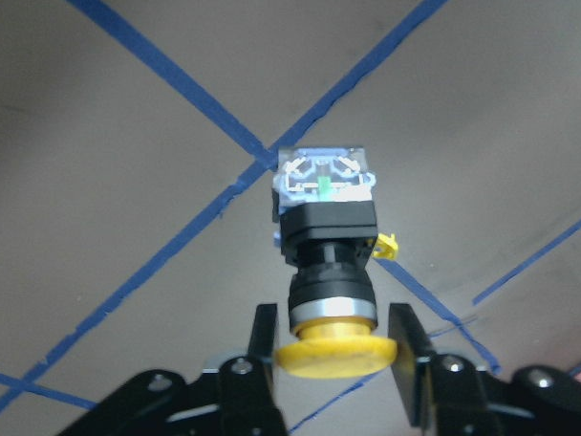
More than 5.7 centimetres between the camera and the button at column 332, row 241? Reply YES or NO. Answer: YES
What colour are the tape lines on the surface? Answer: The tape lines are blue.
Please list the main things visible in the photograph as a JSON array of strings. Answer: ["push button component with a yellow cap", "black gripper fingers", "blue tape lines", "greyish surface"]
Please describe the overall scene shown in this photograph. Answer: A push button component with a yellow cap and a black and silver body lies between the dark fingers of a gripper. Beneath it is a plain greyish surface marked with crossing lines of blue tape. The far end of the component has a translucent section with a small green part inside.
